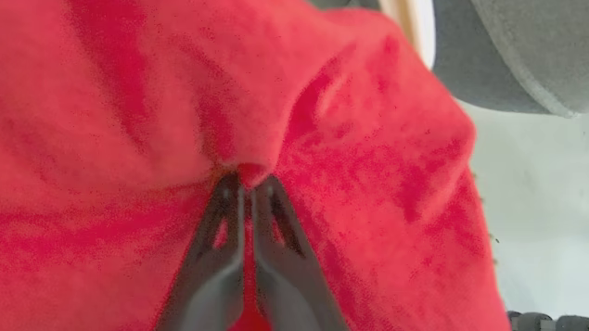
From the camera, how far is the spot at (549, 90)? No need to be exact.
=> around 27 cm
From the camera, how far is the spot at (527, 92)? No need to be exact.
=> around 28 cm
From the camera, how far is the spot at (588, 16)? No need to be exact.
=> around 23 cm
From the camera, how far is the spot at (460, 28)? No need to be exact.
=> around 26 cm
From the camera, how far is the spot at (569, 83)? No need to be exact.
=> around 27 cm
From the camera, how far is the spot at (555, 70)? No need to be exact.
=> around 26 cm
